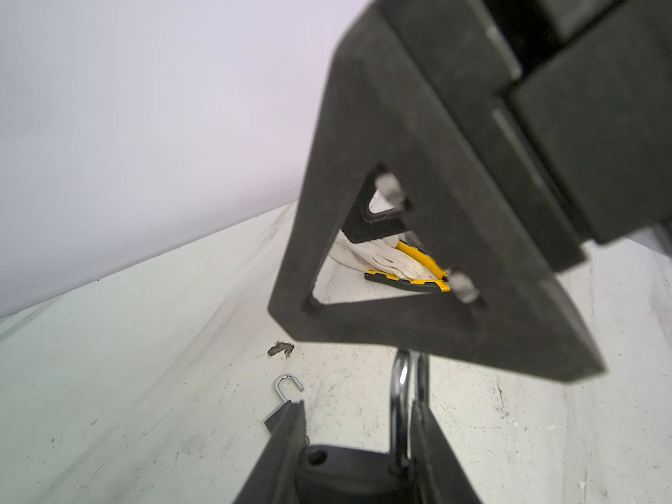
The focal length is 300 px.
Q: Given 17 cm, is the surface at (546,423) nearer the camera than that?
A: no
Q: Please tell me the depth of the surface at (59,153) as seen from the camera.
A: roughly 42.6 cm
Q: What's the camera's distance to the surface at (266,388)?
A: roughly 35.5 cm
